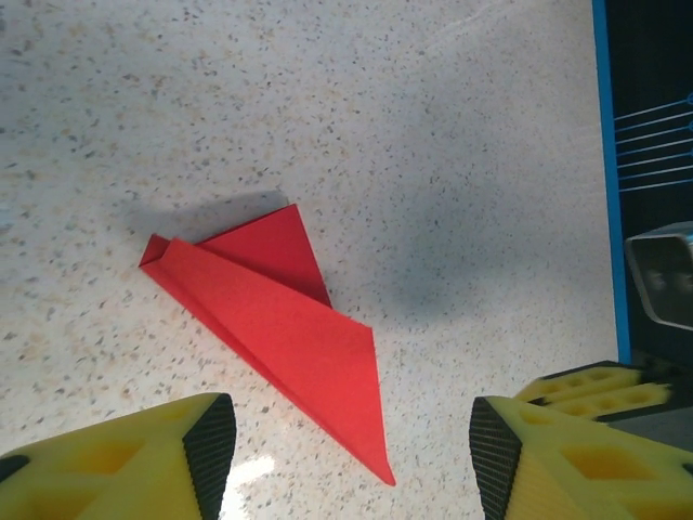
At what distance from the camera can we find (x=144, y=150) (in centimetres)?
18.2

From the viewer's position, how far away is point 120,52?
0.178 m

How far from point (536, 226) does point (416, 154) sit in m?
0.193

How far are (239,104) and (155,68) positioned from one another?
0.137 feet

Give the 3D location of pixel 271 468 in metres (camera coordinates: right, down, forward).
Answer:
(-0.038, 0.107, 0.214)

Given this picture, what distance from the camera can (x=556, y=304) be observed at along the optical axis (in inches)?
17.65

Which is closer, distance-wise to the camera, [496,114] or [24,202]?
[24,202]

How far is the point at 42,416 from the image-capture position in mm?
153

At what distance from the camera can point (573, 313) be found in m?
0.477

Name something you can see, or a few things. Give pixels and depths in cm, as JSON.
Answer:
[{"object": "folded paper", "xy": [282, 325], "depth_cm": 19.4}]

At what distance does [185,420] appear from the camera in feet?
0.246

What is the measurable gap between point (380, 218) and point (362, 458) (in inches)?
5.84

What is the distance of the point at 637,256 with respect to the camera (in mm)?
192

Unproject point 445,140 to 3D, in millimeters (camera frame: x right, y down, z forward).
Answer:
(78, -94, 331)

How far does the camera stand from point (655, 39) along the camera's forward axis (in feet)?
1.988

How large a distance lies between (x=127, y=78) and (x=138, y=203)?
0.176 feet

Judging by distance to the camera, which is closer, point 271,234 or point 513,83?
point 271,234

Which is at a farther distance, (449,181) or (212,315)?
(449,181)
